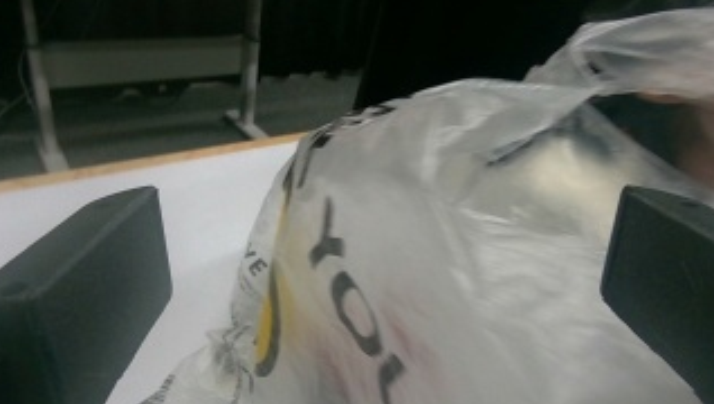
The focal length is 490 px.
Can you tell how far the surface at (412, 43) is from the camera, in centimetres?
~153.3 centimetres.

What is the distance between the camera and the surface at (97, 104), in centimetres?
~200.1 centimetres.

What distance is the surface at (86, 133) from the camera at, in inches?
~70.8 inches.

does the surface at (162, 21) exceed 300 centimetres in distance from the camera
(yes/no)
No.

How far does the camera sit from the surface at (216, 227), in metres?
~0.442 metres.

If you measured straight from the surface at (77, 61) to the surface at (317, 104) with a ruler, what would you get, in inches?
~44.6 inches.

